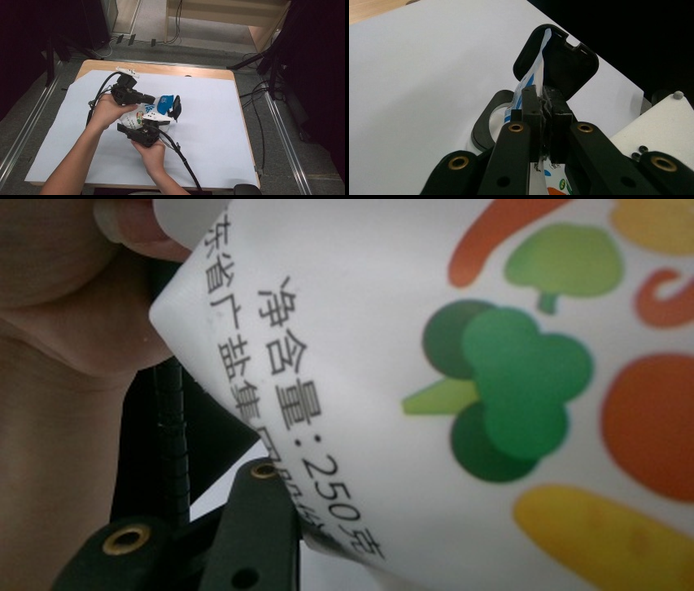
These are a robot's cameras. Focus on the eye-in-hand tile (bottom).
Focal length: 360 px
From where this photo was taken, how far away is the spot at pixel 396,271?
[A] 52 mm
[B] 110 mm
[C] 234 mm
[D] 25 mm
[A] 52 mm
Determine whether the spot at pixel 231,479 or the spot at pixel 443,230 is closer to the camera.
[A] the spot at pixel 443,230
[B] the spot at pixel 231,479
[A] the spot at pixel 443,230
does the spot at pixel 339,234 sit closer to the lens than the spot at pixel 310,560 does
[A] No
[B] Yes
[B] Yes
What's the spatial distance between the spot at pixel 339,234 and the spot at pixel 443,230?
16 mm
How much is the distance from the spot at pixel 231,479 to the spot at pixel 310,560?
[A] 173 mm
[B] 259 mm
[A] 173 mm
